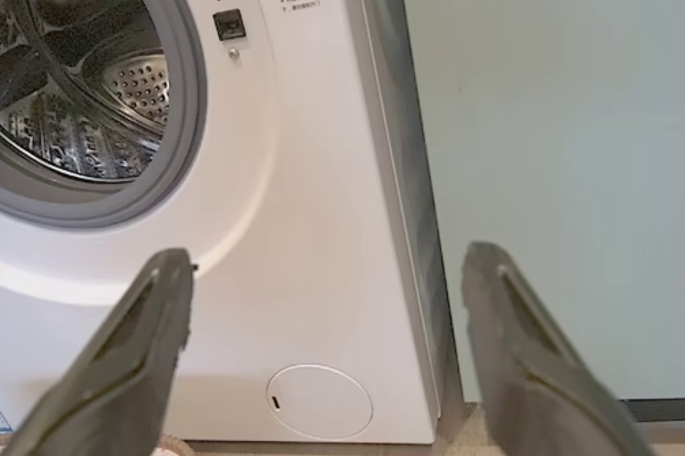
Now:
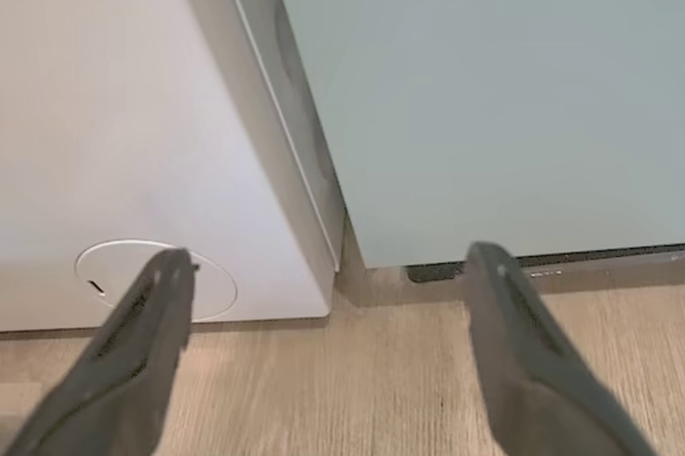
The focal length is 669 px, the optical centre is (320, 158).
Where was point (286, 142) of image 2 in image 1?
[423, 300]
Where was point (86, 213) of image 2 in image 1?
[291, 338]
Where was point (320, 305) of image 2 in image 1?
[428, 433]
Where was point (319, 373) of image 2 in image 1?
out of view
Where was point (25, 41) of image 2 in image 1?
[298, 225]
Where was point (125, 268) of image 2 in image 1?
[299, 385]
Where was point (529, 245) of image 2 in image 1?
hidden
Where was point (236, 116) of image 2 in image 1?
[400, 277]
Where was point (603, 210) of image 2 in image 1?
[622, 364]
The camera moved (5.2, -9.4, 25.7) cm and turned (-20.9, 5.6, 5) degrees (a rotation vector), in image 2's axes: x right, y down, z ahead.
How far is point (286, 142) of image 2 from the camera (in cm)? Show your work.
Same point in image 1: (423, 300)
Lens distortion: small
Without the rotation = (423, 300) rotated by (20.9, -5.6, -5) degrees = (357, 46)
Disparity in y = 46 - 142 = -96 px
Pixels from centre = 46 - 158 = -112 px
Depth = (focal length · move down - pixels from centre · move ahead) / disparity = (669 · (-9.4) - (-112) · 25.7) / (-96) = (-6288.6 - (-2878.4)) / (-96) = -3410.2 / (-96) = 35.5 cm
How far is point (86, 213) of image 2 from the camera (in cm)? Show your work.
Same point in image 1: (291, 338)
Lens distortion: small
Without the rotation = (291, 338) rotated by (20.9, -5.6, -5) degrees = (231, 95)
Disparity in x = 231 - 86 = 145 px
Pixels from centre = 231 - 320 = -89 px
Depth = (focal length · move right - pixels from centre · move ahead) / disparity = (669 · 5.2 - (-89) · 25.7) / 145 = (3478.8 - (-2287.3)) / 145 = 5766.1 / 145 = 39.8 cm
